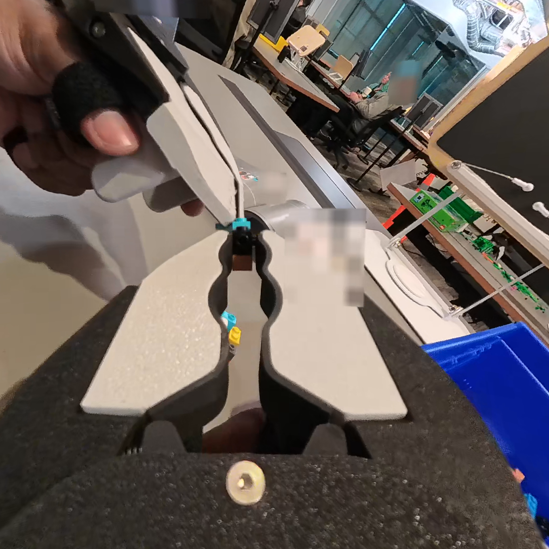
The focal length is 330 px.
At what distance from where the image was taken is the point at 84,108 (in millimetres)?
124

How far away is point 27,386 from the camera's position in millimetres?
64

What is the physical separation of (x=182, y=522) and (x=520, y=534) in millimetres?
50

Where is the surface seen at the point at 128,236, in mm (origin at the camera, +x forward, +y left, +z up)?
(243, 115, 30)

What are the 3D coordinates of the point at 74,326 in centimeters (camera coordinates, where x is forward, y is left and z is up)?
(17.8, 11.4, -2.9)

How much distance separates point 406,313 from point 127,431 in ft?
1.436

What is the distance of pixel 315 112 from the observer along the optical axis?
369.8 centimetres

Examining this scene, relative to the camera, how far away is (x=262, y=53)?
7.453 ft

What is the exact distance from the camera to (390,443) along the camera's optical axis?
0.209ft

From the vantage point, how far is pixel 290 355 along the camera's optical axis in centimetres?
7.7

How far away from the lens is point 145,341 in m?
0.076

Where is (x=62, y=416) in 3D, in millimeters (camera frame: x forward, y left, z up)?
(60, 40, -27)

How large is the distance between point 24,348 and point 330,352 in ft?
0.525

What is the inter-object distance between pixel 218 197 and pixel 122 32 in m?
0.073

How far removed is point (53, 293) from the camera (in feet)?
0.595

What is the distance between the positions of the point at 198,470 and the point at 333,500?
21mm

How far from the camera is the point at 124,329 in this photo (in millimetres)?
79

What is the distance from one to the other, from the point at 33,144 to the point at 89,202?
82 mm
